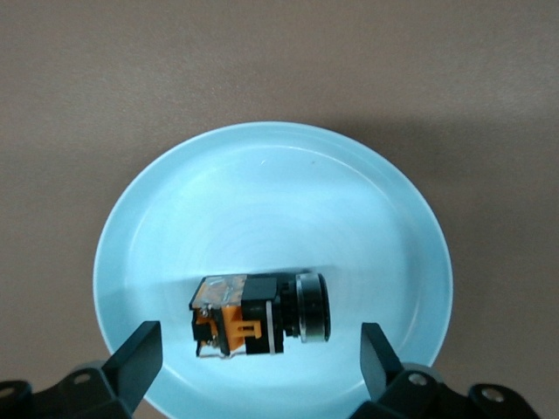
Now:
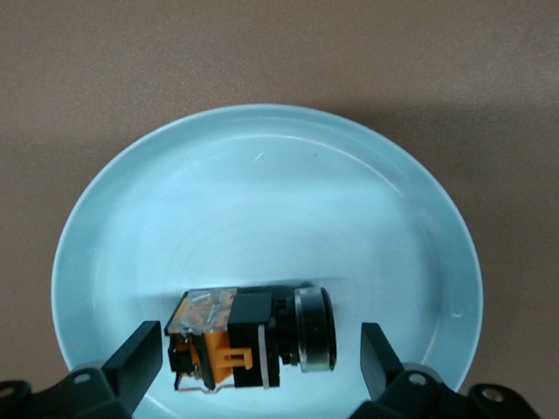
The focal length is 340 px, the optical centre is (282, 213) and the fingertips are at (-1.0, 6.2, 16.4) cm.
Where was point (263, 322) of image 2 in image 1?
[270, 298]
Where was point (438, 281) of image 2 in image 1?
[417, 268]
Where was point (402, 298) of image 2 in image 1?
[387, 283]
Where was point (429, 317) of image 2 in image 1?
[410, 299]
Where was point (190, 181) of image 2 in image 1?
[209, 183]
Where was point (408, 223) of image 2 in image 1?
[391, 220]
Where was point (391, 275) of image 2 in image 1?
[378, 263]
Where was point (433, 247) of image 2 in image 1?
[412, 240]
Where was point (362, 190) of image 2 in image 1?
[353, 192]
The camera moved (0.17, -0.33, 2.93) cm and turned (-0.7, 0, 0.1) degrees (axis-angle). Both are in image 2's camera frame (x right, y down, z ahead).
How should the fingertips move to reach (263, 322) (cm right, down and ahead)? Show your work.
Match in image 1: (270, 298)
Lens distortion: small
Corrected for the turn = (270, 298) rotated by (0.7, 0, -0.1) degrees = (270, 294)
Disparity in y = 294 - 322 = -28 px
Pixels from centre = 294 - 213 = 81 px
Depth = (focal length * move down - pixels from centre * move ahead) / disparity = (340 * (-0.33) - 81 * 2.93) / (-28) = (-112.2 - 237.33) / (-28) = -349.53 / (-28) = 12.5 cm
Right of the camera = (x - centre x) * depth / focal length = (263 - 282) * 12.5 / 340 = -0.7 cm
Down from the camera = (y - centre y) * depth / focal length = (322 - 213) * 12.5 / 340 = 4.0 cm
Offset = (right, down, depth) - fingertips = (-0.7, 4.0, 12.5) - (-1.0, 6.2, 16.4) = (0.3, -2.2, -3.9) cm
Would closing now pinch that exact spot? no
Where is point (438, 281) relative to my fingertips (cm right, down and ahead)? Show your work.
Match in image 1: (417, 268)
Lens distortion: small
Corrected for the turn = (417, 268) rotated by (0.7, 0, -0.1) degrees = (417, 264)
Disparity in x = 417 - 438 = -21 px
Pixels from centre = 417 - 282 = 135 px
Depth = (focal length * move right - pixels from centre * move ahead) / disparity = (340 * 0.17 - 135 * 2.93) / (-21) = (57.8 - 395.55) / (-21) = -337.75 / (-21) = 16.1 cm
Right of the camera = (x - centre x) * depth / focal length = (438 - 282) * 16.1 / 340 = 7.4 cm
Down from the camera = (y - centre y) * depth / focal length = (281 - 213) * 16.1 / 340 = 3.2 cm
Offset = (right, down, depth) - fingertips = (7.4, 3.2, 16.1) - (-1.0, 6.2, 16.4) = (8.4, -3.0, -0.3) cm
Would closing now pinch that exact spot? no
